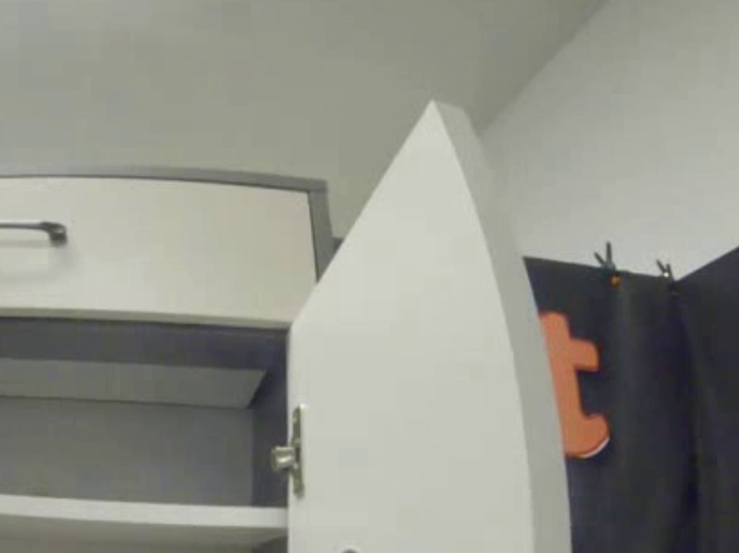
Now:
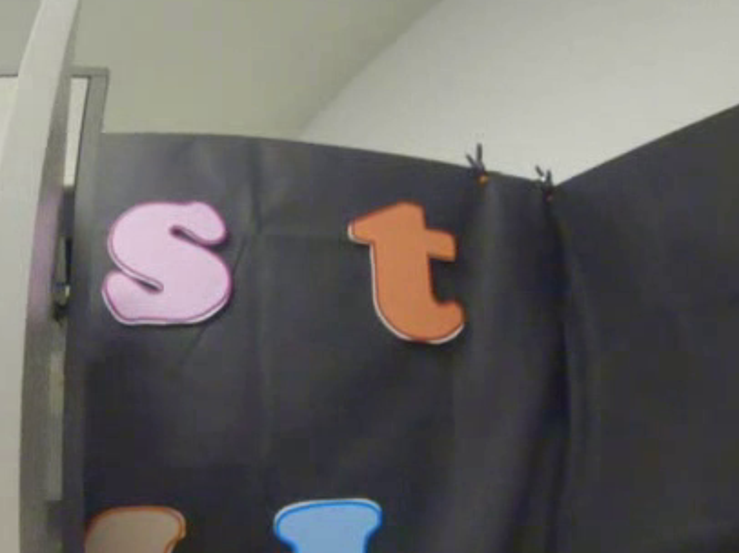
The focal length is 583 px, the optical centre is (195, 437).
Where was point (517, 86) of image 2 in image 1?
[620, 173]
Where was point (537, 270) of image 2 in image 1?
[668, 373]
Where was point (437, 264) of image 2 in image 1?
[583, 375]
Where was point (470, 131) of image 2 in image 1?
[592, 230]
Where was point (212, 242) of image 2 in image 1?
hidden
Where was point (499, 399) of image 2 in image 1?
[642, 506]
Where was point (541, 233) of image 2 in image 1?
[669, 334]
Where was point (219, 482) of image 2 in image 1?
out of view
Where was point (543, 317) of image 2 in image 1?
[675, 421]
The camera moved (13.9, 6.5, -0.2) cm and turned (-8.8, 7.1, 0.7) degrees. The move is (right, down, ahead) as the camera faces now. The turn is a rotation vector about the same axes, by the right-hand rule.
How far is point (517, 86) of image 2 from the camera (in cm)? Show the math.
Same point in image 1: (620, 173)
Lens distortion: too large to triangulate
Estimated depth: about 108.1 cm
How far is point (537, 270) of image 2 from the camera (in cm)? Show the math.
Same point in image 1: (668, 373)
Lens distortion: too large to triangulate
Estimated depth: about 85.3 cm
